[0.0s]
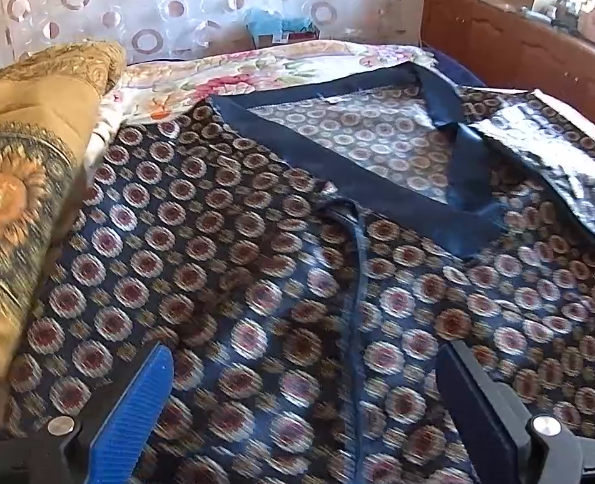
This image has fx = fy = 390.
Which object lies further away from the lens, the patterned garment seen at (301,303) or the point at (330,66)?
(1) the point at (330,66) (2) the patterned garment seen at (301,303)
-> 1
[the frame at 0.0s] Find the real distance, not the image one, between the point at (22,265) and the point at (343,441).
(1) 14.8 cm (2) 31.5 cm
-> 1
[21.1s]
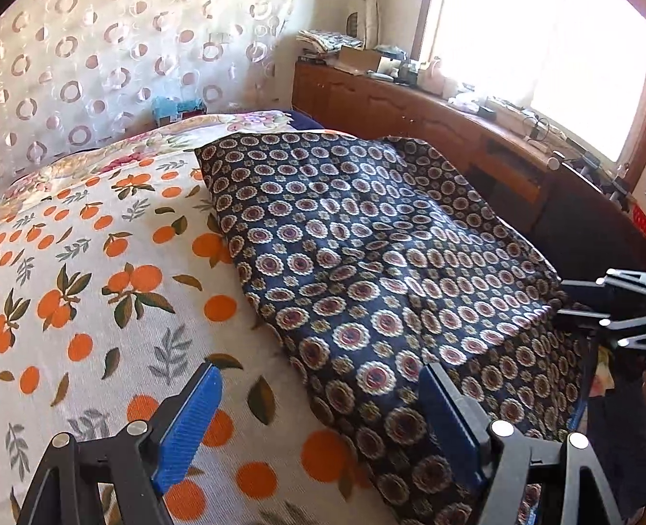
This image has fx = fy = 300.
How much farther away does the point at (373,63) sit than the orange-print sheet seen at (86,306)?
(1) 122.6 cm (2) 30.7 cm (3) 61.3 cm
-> 1
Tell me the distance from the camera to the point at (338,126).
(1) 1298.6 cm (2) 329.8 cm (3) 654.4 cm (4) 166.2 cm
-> 4
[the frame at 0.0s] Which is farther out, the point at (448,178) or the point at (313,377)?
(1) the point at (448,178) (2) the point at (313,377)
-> 1
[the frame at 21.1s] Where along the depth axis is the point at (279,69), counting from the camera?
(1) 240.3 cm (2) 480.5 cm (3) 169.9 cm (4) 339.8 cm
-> 3
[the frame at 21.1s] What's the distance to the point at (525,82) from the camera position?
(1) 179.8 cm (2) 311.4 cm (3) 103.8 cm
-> 3
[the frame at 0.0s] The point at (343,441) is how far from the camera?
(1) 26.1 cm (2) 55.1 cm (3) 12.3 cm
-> 3
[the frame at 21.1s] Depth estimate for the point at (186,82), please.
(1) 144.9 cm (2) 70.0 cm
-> 1
